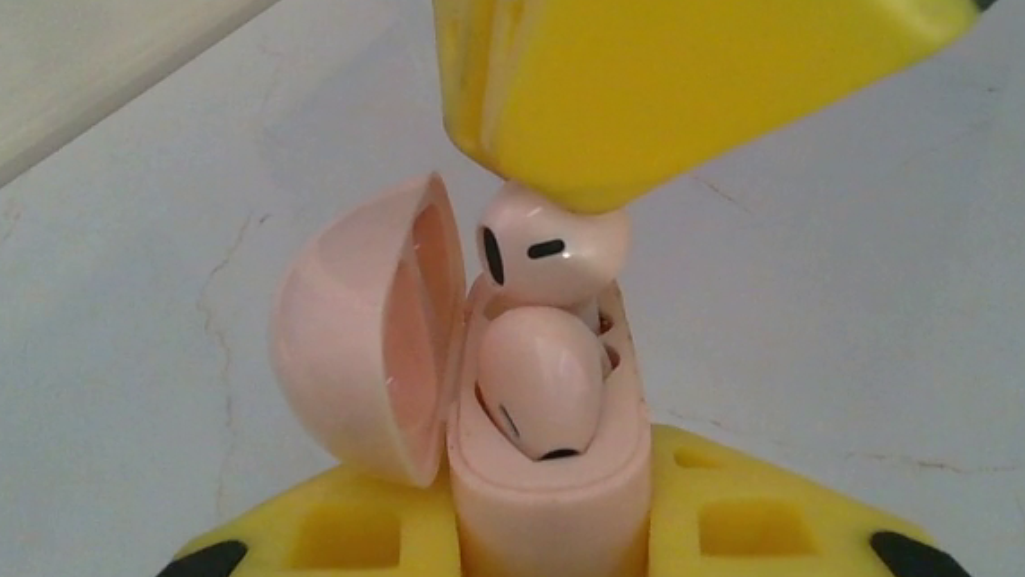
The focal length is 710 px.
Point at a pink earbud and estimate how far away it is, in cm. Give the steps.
Position in the image: (540, 359)
Endpoints: (540, 307), (540, 459)
Apparent size = 459 − 307 = 152 px
Real size ≈ 1.5 cm
Depth = focal length × real size ÷ apparent size = 710 × 1.5 ÷ 152 = 7.0 cm
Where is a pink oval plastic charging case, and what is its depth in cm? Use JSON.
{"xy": [377, 327], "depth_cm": 6.4}
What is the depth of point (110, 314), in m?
0.37
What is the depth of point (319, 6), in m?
0.64
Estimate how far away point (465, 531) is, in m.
0.07
